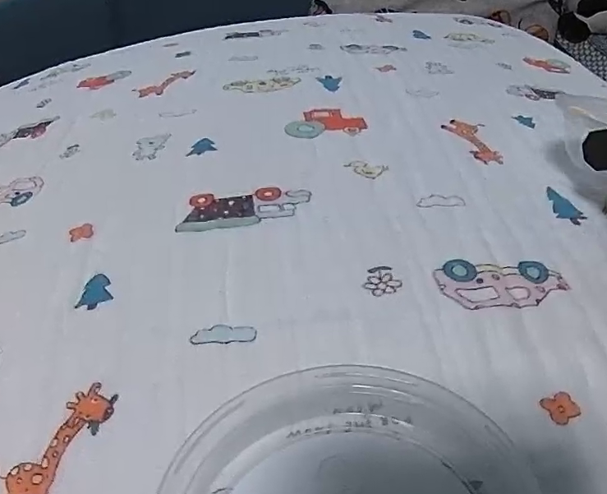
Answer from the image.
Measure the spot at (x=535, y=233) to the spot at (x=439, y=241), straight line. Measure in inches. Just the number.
1.8
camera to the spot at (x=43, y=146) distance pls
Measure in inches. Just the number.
11.7
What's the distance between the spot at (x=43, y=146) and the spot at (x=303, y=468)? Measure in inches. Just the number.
10.7
